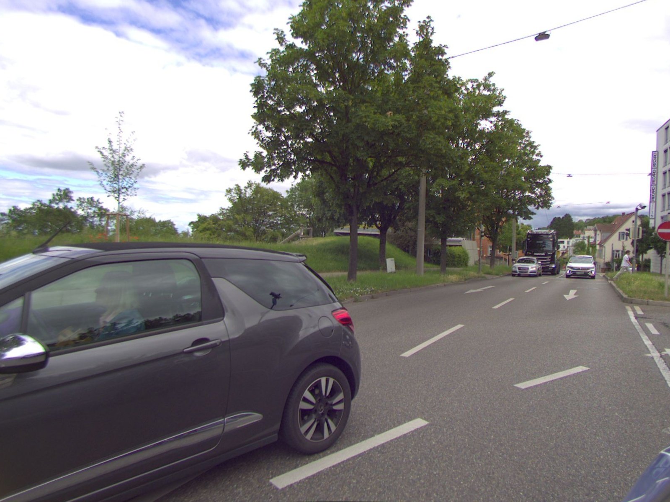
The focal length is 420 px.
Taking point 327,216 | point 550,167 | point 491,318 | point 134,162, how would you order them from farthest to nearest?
point 550,167 → point 327,216 → point 134,162 → point 491,318

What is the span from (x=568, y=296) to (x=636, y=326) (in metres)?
5.47

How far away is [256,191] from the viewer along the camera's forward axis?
71114 millimetres

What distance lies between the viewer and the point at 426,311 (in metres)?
9.56

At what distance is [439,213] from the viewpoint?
2202 centimetres

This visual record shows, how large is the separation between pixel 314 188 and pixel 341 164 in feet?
36.6

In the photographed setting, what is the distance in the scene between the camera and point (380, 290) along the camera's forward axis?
1318 cm

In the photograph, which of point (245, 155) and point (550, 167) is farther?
point (550, 167)

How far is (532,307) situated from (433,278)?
7.58 metres

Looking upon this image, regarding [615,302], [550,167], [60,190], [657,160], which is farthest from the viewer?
[60,190]

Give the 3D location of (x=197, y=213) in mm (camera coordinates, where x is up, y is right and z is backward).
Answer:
(6788, -25886, -78890)

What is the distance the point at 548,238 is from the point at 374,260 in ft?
52.7

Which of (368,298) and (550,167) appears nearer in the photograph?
(368,298)

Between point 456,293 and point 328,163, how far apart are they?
6142mm

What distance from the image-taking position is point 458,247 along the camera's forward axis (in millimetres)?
42415

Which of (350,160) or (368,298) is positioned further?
(350,160)

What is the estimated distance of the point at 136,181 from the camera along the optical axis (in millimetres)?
14856

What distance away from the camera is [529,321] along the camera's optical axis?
857 centimetres

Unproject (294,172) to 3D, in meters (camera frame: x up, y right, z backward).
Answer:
(2.20, -1.19, -12.16)

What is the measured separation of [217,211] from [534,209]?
5385 centimetres

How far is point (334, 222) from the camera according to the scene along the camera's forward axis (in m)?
25.1

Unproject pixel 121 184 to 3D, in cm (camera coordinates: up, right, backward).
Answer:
(220, -732, -1433)

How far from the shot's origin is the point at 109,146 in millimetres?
14055
